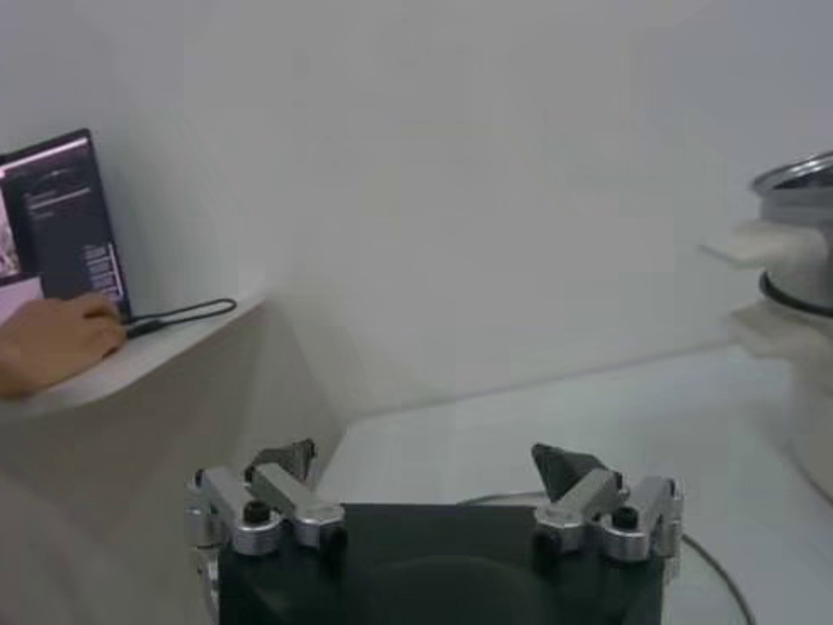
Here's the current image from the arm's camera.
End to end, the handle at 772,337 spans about 6.9 centimeters.
